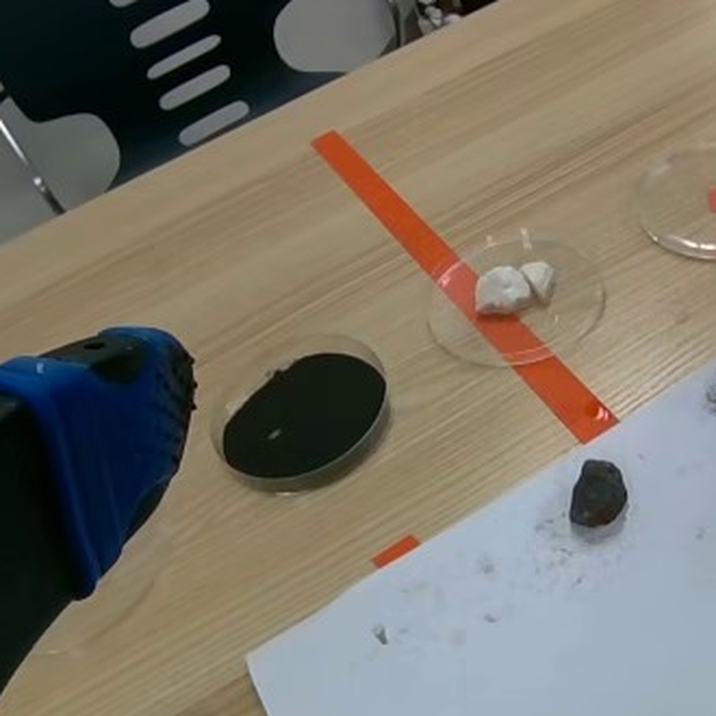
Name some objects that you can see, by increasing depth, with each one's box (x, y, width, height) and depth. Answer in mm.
- black rock: [568, 460, 59, 69]; 337 mm
- orange tape strip: [312, 132, 306, 311]; 386 mm
- petri dish with black powder: [210, 336, 178, 157]; 421 mm
- clear petri dish: [427, 228, 178, 139]; 432 mm
- white rock: [475, 267, 59, 48]; 434 mm
- white rock: [521, 260, 34, 46]; 434 mm

